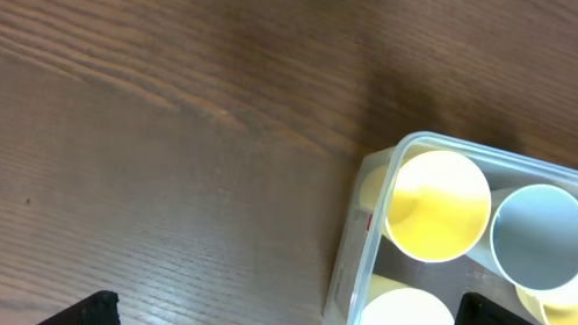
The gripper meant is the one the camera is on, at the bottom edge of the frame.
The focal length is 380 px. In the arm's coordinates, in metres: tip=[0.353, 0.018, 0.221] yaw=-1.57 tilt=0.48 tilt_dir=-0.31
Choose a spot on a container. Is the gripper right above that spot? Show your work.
Container: pixel (368, 254)
Going straight down, the gripper lands at: (239, 217)
Error right in the picture ≈ 0.078 m
Error up in the picture ≈ -0.014 m
Picture right, in the arm's axes = (cos(yaw), sin(yaw)) = (cos(-1.57), sin(-1.57)) = (0.001, -1.000)
Picture up, in the arm's axes = (-sin(yaw), cos(yaw)) = (1.000, 0.001)
Move = error right × picture right + error up × picture up = 0.078 × (0.001, -1.000) + (-0.014) × (1.000, 0.001) = (-0.014, -0.078) m
Target = tip + move = (0.353, 0.018) + (-0.014, -0.078) = (0.339, -0.060) m
Distance to move = √((-0.014)² + (-0.078)²) = 0.079 m
Lined up (within 0.02 m)? 0.079 ≥ 0.02, so no
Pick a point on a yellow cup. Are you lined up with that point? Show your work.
Yellow cup: pixel (440, 201)
Going straight down, the gripper lands at: (239, 217)
Error right in the picture ≈ 0.158 m
Error up in the picture ≈ 0.017 m
Picture right, in the arm's axes = (cos(yaw), sin(yaw)) = (cos(-1.57), sin(-1.57)) = (0.001, -1.000)
Picture up, in the arm's axes = (-sin(yaw), cos(yaw)) = (1.000, 0.001)
Move = error right × picture right + error up × picture up = 0.158 × (0.001, -1.000) + 0.017 × (1.000, 0.001) = (0.017, -0.158) m
Target = tip + move = (0.353, 0.018) + (0.017, -0.158) = (0.370, -0.140) m
Distance to move = √(0.017² + (-0.158)²) = 0.159 m
Lined up (within 0.02 m)? 0.159 ≥ 0.02, so no
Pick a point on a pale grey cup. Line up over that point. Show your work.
Pale grey cup: pixel (530, 248)
Going straight down, the gripper lands at: (239, 217)
Error right in the picture ≈ 0.229 m
Error up in the picture ≈ -0.019 m
Picture right, in the arm's axes = (cos(yaw), sin(yaw)) = (cos(-1.57), sin(-1.57)) = (0.001, -1.000)
Picture up, in the arm's axes = (-sin(yaw), cos(yaw)) = (1.000, 0.001)
Move = error right × picture right + error up × picture up = 0.229 × (0.001, -1.000) + (-0.019) × (1.000, 0.001) = (-0.019, -0.229) m
Target = tip + move = (0.353, 0.018) + (-0.019, -0.229) = (0.334, -0.211) m
Distance to move = √((-0.019)² + (-0.229)²) = 0.230 m
Already lined up (within 0.02 m)? 0.230 ≥ 0.02, so no
